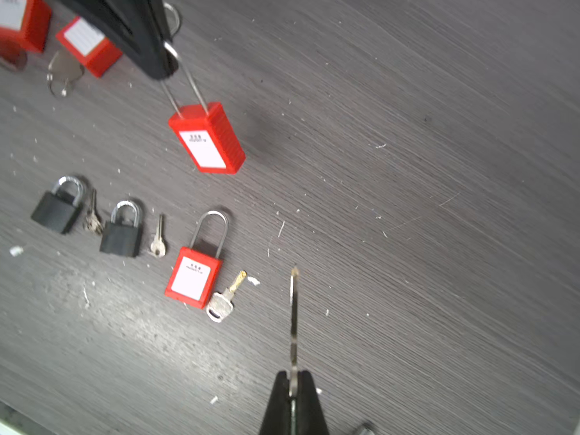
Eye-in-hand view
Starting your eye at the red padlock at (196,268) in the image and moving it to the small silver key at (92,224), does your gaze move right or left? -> Left
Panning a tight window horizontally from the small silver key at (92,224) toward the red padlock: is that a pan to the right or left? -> Right
